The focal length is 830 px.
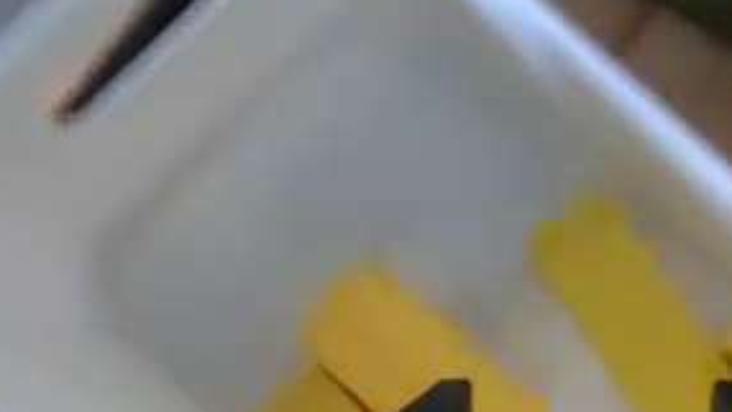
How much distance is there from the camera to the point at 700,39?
24.1 centimetres

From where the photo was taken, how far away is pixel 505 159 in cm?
23.9

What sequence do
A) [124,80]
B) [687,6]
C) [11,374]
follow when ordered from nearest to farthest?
[11,374]
[124,80]
[687,6]

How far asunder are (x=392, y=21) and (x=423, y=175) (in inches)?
1.83

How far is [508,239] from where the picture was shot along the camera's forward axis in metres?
0.23

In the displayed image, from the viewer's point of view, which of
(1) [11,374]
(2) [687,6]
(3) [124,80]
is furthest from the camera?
(2) [687,6]

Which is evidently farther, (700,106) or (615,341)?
(700,106)

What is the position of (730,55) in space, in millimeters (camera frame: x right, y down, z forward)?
(109, -46, 238)

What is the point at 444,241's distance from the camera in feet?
0.78

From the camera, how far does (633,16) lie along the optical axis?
0.807ft

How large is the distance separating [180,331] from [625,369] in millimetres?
124

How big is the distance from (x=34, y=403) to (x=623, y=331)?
0.14m

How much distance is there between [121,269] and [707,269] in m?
0.17

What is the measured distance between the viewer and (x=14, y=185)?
8.21 inches

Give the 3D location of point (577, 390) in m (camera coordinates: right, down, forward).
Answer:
(0.058, 0.051, 0.220)

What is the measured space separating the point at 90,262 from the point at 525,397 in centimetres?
12.6

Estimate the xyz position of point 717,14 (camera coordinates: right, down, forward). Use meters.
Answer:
(0.098, -0.054, 0.223)

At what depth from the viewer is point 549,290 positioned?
22.8cm

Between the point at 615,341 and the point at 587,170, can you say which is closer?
the point at 615,341

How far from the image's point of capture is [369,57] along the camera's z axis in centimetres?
25.3

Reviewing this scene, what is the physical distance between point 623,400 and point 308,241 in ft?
0.33

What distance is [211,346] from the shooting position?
24.2 centimetres
